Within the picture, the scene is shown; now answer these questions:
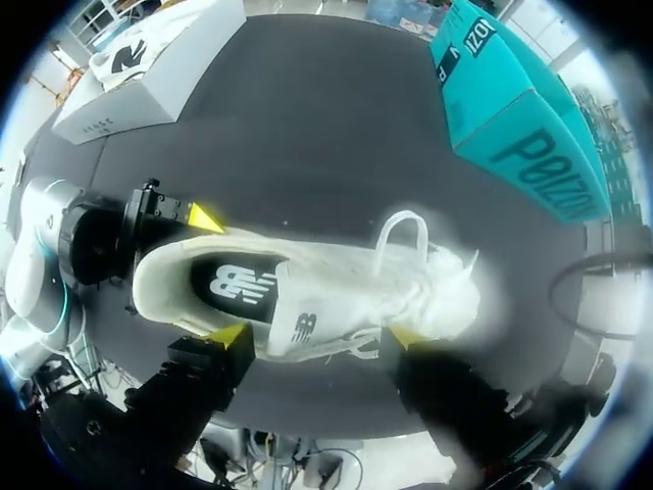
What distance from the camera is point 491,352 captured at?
21.5 cm

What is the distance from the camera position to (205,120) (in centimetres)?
21.3

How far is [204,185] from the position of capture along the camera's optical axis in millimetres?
209

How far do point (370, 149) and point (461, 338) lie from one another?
0.258 meters

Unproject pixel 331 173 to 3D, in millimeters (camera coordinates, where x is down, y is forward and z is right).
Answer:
(-78, 216, 12)

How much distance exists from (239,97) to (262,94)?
3.2 cm

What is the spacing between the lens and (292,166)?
0.703 feet

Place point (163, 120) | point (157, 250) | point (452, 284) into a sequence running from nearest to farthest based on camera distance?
point (157, 250) → point (452, 284) → point (163, 120)

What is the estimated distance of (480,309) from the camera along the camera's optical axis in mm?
217

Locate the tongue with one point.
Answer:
[296, 328]

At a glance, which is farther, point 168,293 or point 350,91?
point 350,91

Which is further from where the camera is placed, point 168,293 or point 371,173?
point 371,173

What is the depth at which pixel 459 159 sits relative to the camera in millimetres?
225

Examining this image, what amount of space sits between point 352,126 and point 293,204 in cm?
11.7

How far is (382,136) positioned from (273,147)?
125 mm

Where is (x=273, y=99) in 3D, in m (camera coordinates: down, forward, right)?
(-0.184, 0.218, -0.057)

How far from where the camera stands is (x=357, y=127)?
220 mm

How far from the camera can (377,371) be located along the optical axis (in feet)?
0.682
